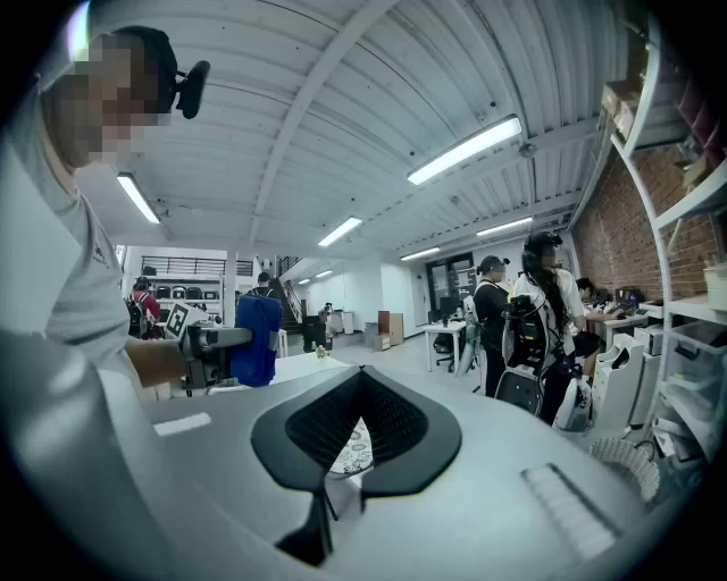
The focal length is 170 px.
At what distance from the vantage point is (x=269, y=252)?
3.825 m

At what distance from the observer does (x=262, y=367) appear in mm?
255

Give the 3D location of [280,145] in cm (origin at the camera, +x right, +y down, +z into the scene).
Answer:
(-78.5, -125.6, 123.7)

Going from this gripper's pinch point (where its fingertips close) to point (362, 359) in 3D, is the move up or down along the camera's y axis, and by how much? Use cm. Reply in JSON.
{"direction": "down", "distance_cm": 165.0}

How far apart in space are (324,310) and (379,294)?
1.819 metres

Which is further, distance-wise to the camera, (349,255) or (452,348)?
(349,255)

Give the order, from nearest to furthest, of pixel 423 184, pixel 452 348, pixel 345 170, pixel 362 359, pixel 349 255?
pixel 345 170 < pixel 423 184 < pixel 452 348 < pixel 362 359 < pixel 349 255

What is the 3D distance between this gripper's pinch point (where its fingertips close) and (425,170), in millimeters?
1929

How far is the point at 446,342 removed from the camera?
2.700 meters

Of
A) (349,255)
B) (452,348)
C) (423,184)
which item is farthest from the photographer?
(349,255)

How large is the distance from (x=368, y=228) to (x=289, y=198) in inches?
63.63

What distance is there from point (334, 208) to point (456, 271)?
4373 mm

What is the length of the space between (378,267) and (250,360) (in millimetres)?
4663

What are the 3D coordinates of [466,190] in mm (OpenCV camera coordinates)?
(1634, -1493, 2353)

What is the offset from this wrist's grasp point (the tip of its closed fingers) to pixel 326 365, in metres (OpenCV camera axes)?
(-0.310, 0.636, 1.199)

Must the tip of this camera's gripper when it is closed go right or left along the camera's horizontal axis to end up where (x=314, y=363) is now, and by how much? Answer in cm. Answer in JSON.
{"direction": "left", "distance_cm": 43.3}

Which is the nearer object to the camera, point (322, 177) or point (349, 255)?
point (322, 177)

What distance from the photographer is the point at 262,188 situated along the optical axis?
5.837 ft

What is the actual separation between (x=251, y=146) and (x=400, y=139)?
1.560 meters

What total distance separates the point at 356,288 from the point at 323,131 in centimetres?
453.0

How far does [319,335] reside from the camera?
301.6 cm

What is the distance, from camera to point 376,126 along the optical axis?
1.323 metres

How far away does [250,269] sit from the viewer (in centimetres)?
665.0

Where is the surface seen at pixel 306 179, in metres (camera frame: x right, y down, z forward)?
(-0.773, -1.338, 1.987)

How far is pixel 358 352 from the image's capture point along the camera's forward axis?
4.161 metres

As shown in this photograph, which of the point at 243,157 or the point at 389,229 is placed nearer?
the point at 243,157

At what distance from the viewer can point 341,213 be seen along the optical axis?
9.756 feet
